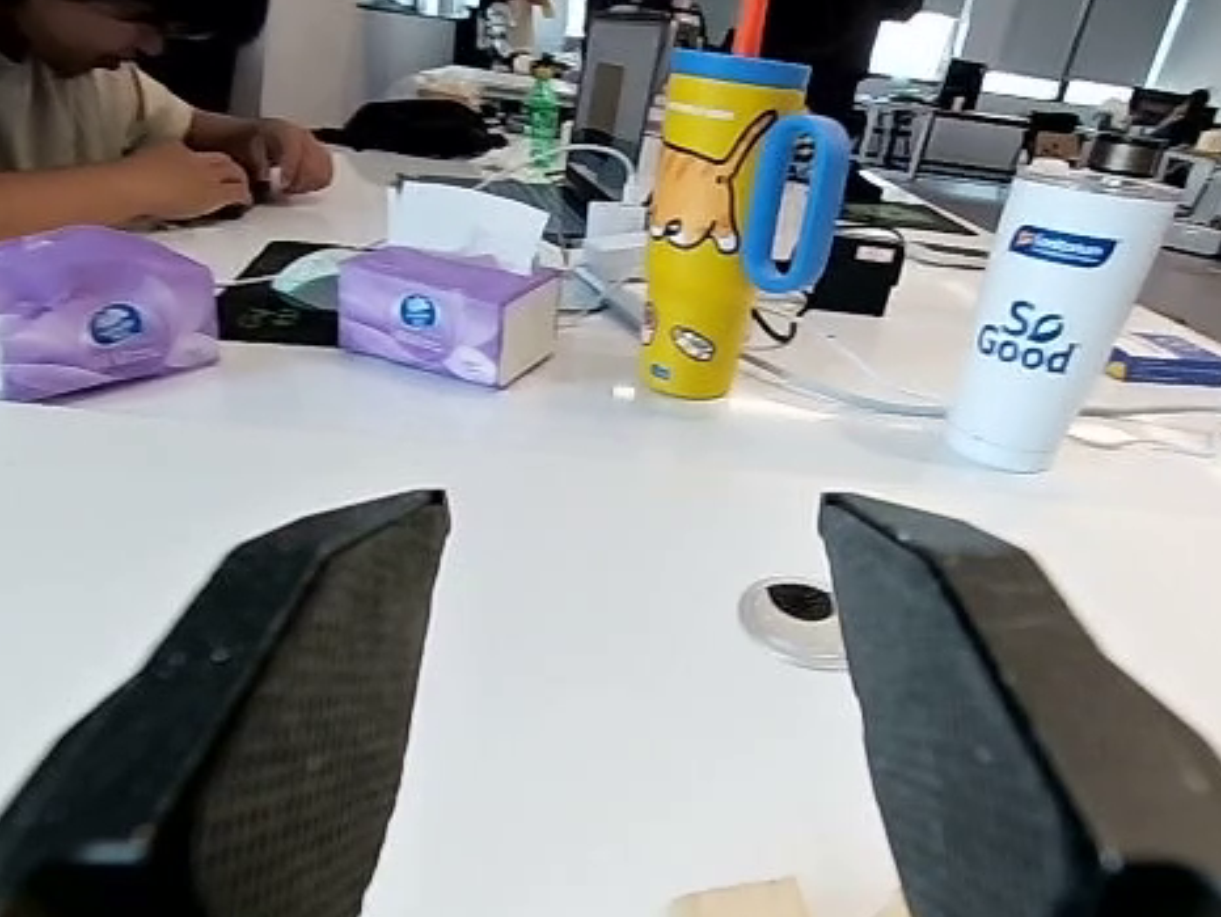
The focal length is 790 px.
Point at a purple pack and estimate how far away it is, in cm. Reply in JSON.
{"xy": [69, 310], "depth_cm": 42.0}
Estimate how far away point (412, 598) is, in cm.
8.8
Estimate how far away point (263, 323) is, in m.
0.561
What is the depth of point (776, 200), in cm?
46.2
